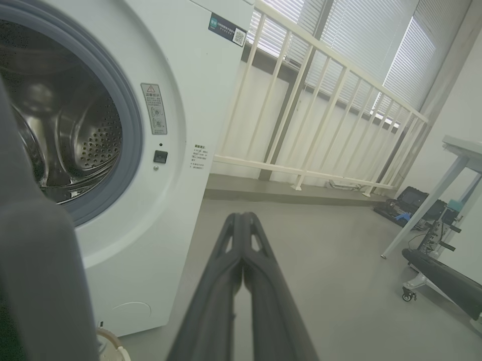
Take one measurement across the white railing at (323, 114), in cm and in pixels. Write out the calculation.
Actual size ≈ 84.8 cm
Edge pixels: (298, 189), (343, 57)
Size in pixels = √((343 − 298)² + (189 − 57)²) = 139 px
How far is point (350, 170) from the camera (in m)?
1.916
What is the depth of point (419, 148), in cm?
226.3
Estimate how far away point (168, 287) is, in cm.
54.3
